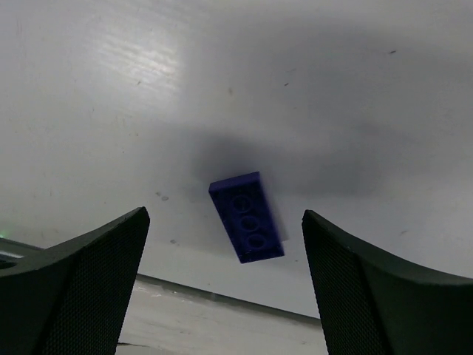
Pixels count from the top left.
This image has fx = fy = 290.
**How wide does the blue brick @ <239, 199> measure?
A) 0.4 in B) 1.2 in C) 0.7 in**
B

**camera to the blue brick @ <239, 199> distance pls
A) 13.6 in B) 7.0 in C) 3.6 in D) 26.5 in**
B

